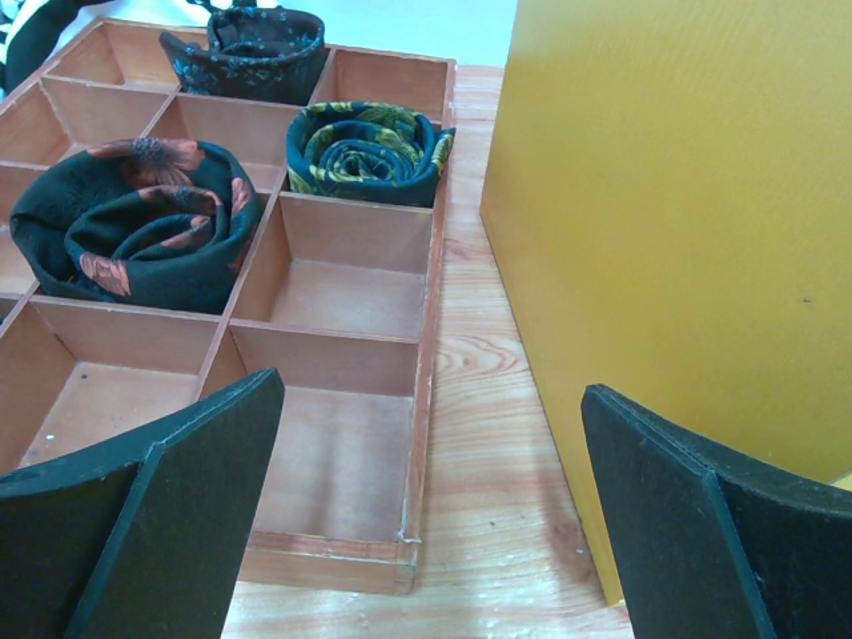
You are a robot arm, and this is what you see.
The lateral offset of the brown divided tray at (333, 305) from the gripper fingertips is six centimetres left.
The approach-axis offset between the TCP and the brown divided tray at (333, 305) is eleven centimetres.
